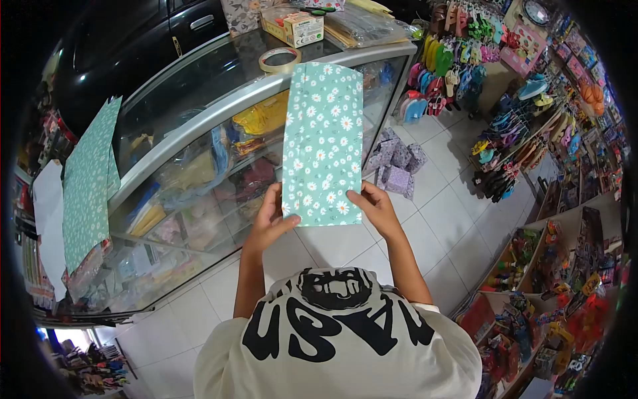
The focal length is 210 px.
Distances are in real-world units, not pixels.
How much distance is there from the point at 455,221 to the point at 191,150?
5.550 feet

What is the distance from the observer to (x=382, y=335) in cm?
19.0

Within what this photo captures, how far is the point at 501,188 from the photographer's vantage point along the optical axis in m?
1.056

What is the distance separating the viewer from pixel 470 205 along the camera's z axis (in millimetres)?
1378

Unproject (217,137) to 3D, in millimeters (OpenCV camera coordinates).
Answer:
(-283, -181, 465)

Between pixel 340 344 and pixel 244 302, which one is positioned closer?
pixel 340 344

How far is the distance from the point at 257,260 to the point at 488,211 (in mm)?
1801

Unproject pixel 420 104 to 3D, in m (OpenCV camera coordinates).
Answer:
(0.712, -0.754, 1.257)

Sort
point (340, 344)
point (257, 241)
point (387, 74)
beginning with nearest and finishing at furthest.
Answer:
point (340, 344) → point (257, 241) → point (387, 74)

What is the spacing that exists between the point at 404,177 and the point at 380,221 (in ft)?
3.682

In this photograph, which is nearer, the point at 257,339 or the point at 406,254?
the point at 257,339

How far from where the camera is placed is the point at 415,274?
34.2 cm

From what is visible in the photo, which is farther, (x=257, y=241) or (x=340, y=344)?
(x=257, y=241)

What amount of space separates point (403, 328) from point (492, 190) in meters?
1.520

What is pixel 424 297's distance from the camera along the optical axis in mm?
338

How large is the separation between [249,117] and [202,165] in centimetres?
18.5

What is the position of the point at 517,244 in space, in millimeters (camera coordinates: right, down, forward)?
(1585, 314, 1086)

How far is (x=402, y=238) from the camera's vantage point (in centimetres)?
34.3

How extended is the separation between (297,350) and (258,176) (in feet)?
2.114

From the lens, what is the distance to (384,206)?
0.342m

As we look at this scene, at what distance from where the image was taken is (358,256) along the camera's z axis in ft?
4.180

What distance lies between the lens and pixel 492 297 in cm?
87.3

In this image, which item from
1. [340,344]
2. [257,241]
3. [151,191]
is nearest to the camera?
[340,344]
